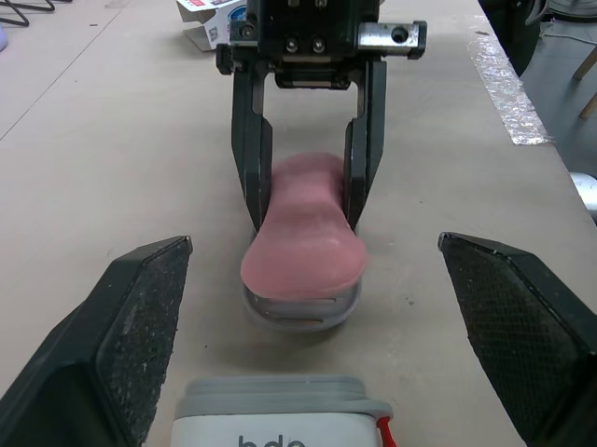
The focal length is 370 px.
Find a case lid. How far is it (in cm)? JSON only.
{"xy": [280, 397], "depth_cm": 11.3}
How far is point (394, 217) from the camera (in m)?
0.199
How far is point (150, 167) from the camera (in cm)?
23.7
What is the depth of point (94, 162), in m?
0.244
